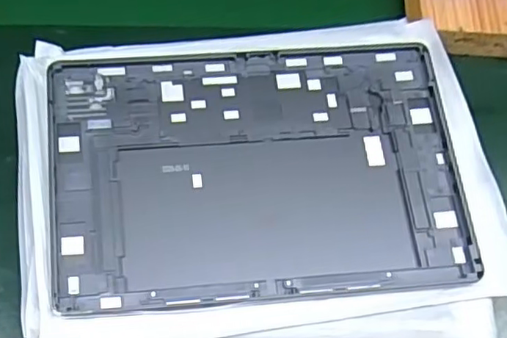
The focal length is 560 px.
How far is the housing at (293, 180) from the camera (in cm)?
35.2
